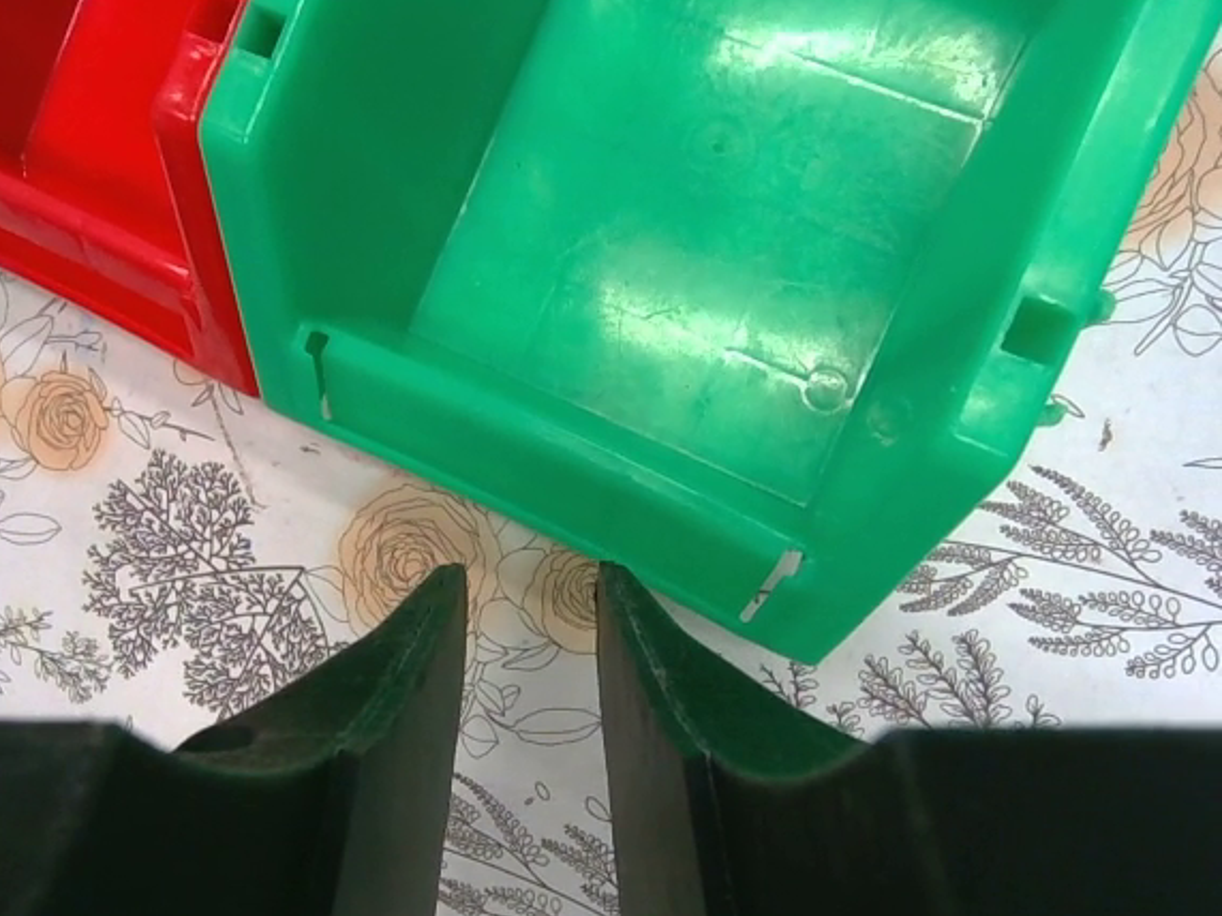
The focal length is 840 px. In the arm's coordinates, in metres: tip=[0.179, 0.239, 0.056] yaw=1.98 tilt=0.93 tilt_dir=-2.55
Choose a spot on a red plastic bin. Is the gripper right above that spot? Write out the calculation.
Red plastic bin: pixel (31, 103)
Spot straight below the gripper: (576, 570)
Error right in the picture ≈ -0.141 m
Error up in the picture ≈ 0.118 m
Picture right, in the arm's axes = (cos(yaw), sin(yaw)) = (cos(1.98), sin(1.98)) = (-0.398, 0.917)
Picture up, in the arm's axes = (-sin(yaw), cos(yaw)) = (-0.917, -0.398)
Move = error right × picture right + error up × picture up = -0.141 × (-0.398, 0.917) + 0.118 × (-0.917, -0.398) = (-0.052, -0.176) m
Goal = tip + move = (0.179, 0.239) + (-0.052, -0.176) = (0.127, 0.063) m
Length of the move = √((-0.052)² + (-0.176)²) = 0.184 m
Lined up (within 0.02 m)? 0.184 ≥ 0.02, so no
